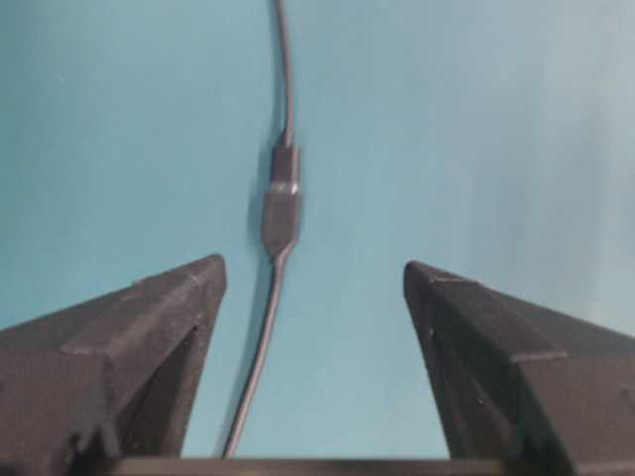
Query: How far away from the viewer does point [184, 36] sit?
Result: 30.5 cm
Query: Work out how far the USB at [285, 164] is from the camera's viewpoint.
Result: 31.3 cm
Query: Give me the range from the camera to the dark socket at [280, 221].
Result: 31.5 cm
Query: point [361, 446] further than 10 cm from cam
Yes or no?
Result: Yes
